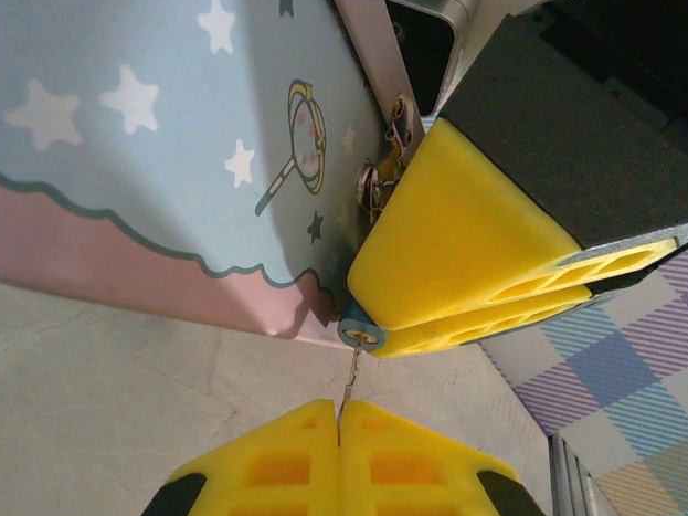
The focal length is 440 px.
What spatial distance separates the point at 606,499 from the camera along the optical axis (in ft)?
2.129

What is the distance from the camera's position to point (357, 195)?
9.7cm

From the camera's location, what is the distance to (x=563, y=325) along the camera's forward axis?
2.182ft

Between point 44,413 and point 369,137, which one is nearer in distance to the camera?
point 369,137

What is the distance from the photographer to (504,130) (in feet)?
0.256

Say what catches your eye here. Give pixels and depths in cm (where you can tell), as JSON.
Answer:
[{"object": "padlock", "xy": [359, 332], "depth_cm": 9.4}, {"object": "key", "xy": [350, 382]}, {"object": "cartoon-printed tin", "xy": [155, 160], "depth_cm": 4.8}]

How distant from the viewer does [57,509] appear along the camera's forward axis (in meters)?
0.140

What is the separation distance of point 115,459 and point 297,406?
0.116m

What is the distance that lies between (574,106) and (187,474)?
9.0 cm

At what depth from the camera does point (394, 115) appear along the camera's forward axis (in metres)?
0.099

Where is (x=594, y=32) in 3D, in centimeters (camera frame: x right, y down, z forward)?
(5.1, -4.6, 8.8)

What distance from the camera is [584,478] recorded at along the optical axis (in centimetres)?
63.0

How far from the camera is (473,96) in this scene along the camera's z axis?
8.1cm

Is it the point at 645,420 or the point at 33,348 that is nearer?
the point at 33,348

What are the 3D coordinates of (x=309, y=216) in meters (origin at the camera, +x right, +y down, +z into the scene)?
(-0.006, -0.008, 0.081)

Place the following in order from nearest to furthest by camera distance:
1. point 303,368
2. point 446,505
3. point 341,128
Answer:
point 446,505
point 341,128
point 303,368

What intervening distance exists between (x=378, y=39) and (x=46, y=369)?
16.9 cm

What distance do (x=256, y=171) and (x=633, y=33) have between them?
0.082 m
